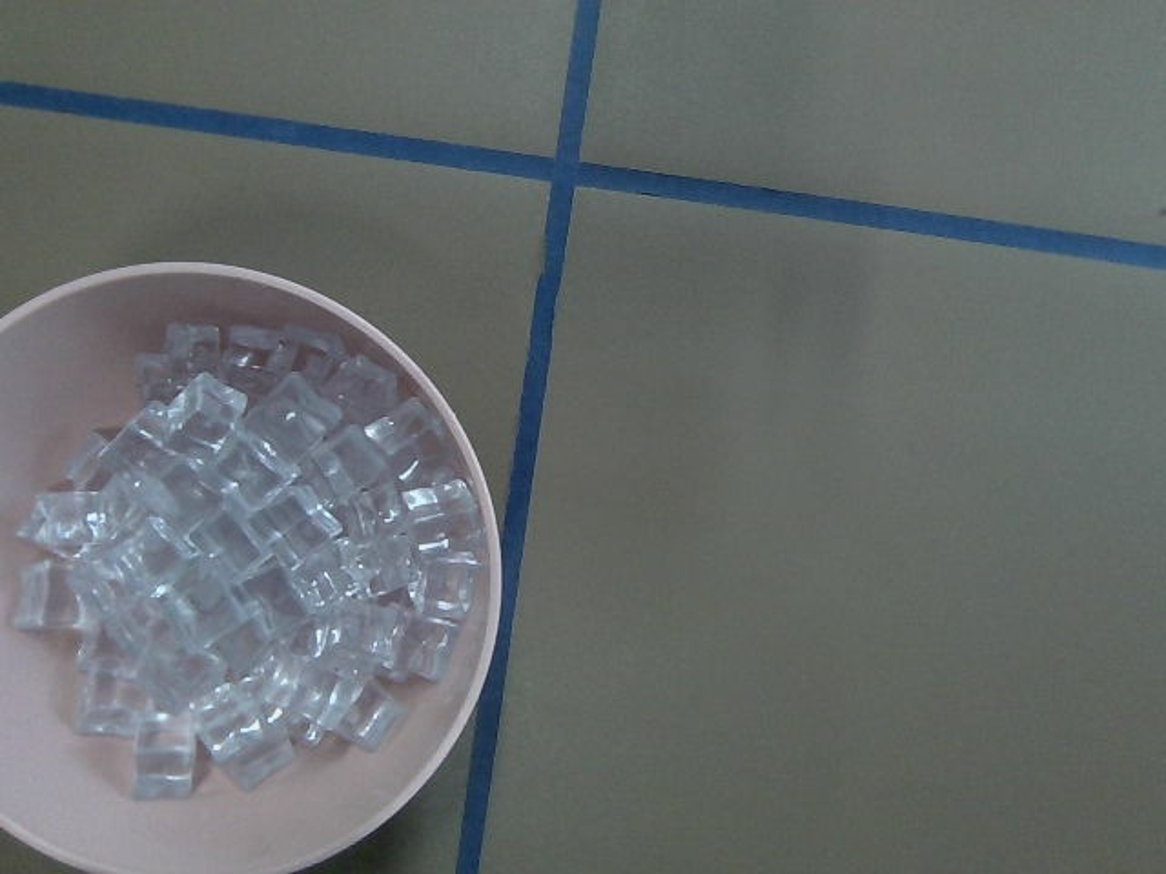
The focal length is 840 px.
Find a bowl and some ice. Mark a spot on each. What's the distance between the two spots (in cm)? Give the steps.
Bowl: pixel (70, 345), depth ≈ 29.1 cm
Ice: pixel (164, 745), depth ≈ 31.2 cm
Difference across the image ≈ 14.8 cm
Depth difference = 31.2 - 29.1 = 2.1 cm
Straight-line distance = √(difference across the image² + depth difference²) = √(14.8² + 2.1²) = 14.9 cm
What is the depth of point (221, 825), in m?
0.305
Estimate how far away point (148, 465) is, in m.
0.308
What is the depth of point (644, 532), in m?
0.367
